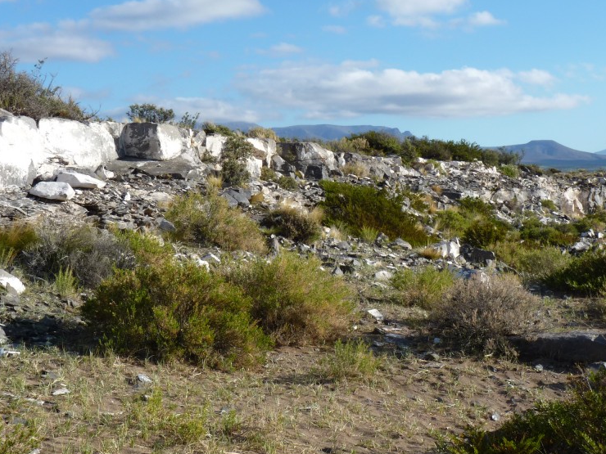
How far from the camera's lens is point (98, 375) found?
5038 millimetres

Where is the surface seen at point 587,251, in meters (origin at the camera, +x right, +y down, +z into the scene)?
(5.82, 0.50, 12.65)

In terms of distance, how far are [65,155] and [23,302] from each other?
6.93m

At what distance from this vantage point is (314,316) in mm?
6669

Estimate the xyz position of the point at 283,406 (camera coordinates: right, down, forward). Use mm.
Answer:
(-145, 1369, 4805)

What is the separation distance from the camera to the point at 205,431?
395cm

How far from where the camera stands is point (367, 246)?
12700mm

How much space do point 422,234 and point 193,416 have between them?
10812 millimetres

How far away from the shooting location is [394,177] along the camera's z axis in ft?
69.2

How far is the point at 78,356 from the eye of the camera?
545 centimetres

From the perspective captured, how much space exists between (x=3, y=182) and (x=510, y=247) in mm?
9842

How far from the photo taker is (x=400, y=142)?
91.9 ft

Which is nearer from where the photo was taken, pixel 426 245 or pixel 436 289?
pixel 436 289

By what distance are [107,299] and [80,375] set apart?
3.62ft

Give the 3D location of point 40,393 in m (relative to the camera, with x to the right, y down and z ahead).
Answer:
(-1.81, 1.16, 4.50)

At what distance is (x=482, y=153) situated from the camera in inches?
1209

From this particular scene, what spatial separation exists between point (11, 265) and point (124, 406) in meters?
3.94

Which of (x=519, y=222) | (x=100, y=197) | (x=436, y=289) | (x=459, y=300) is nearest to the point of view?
(x=459, y=300)

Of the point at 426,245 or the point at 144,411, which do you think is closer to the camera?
the point at 144,411

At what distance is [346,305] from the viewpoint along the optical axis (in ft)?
23.2

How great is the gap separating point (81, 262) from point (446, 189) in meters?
15.1

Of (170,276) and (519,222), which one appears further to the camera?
(519,222)

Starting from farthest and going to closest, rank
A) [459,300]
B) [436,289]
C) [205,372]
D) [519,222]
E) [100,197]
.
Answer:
[519,222]
[100,197]
[436,289]
[459,300]
[205,372]
